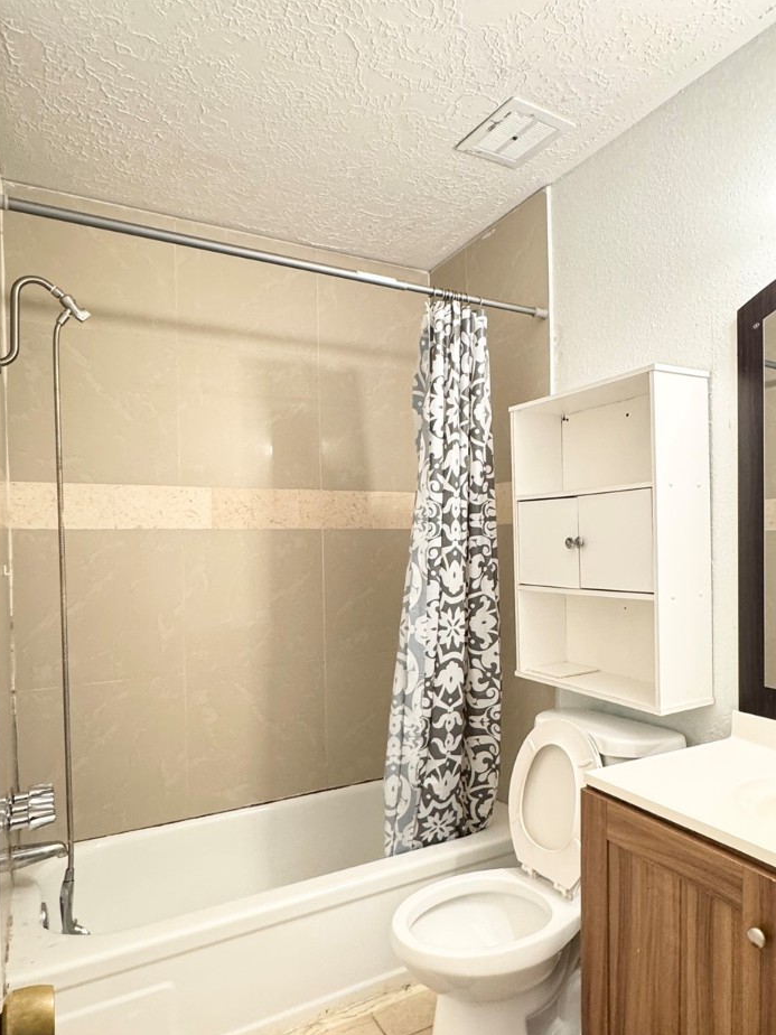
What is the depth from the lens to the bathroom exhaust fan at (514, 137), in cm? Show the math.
Opposite edges: (454, 147), (575, 126)
Real size across the view ≈ 34.1 cm
Apparent size = √((575 − 454)² + (147 − 126)²) = 123 px
Focal length ≈ 700 px
Distance from the camera = focal length × real size ÷ apparent size = 700 × 34.1 ÷ 123 = 194.1 cm
